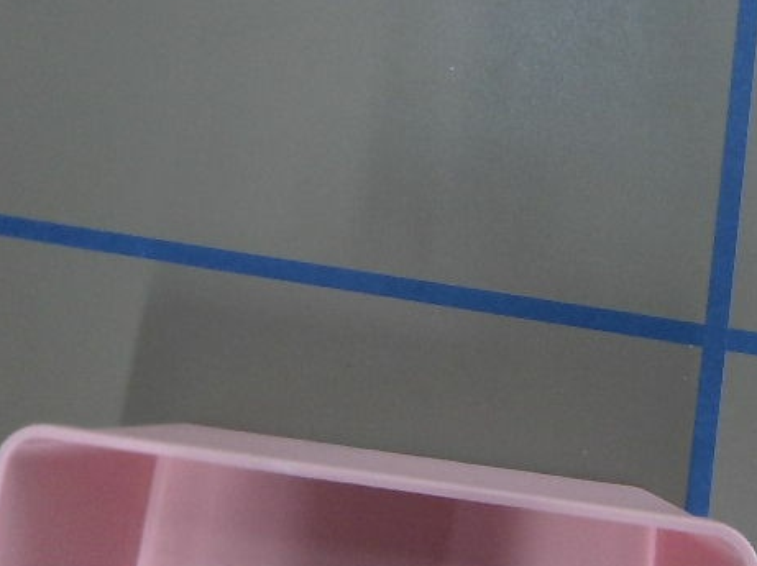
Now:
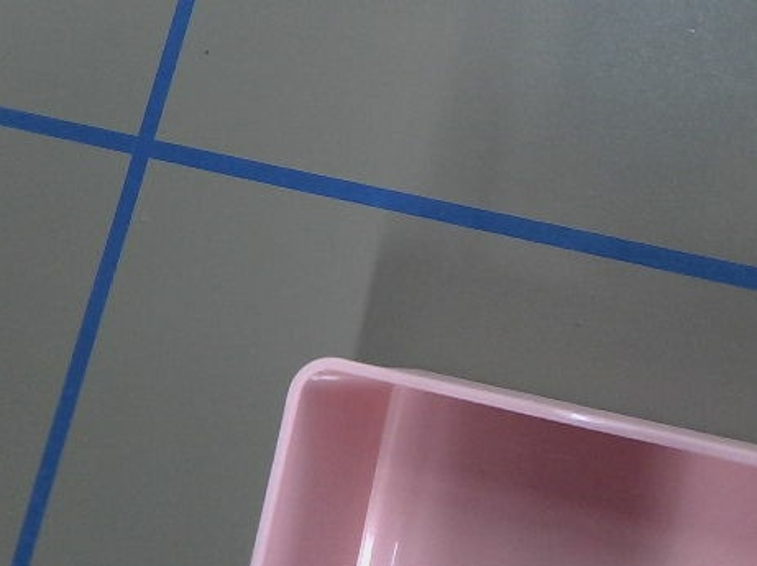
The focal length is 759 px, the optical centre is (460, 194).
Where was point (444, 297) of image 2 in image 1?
[212, 347]
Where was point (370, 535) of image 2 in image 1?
out of view
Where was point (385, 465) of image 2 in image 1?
[153, 528]
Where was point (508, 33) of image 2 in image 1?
[272, 73]
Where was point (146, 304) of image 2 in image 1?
out of view
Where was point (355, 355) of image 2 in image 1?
[121, 414]
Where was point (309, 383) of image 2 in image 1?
[15, 454]
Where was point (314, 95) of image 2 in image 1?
[73, 144]
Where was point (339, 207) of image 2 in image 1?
[101, 260]
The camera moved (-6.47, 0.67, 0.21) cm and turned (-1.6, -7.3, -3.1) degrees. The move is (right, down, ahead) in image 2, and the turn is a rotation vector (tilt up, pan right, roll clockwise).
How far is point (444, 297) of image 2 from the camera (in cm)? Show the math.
In image 1: (212, 347)
Lens distortion: small
With the camera's turn undone = (212, 347) rotated by (1.6, 7.3, 3.1) degrees = (309, 310)
Disparity in x = 309 - 444 = -135 px
Pixels from centre = 309 - 460 = -151 px
Depth = (focal length * move right - pixels from centre * move ahead) / disparity = (759 * (-6.47) - (-151) * 0.21) / (-135) = (-4910.73 - (-31.71)) / (-135) = -4879.02 / (-135) = 36.1 cm
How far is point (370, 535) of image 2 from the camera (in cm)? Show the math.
In image 1: out of view, so can't triangulate
Estimated depth: about 35.0 cm
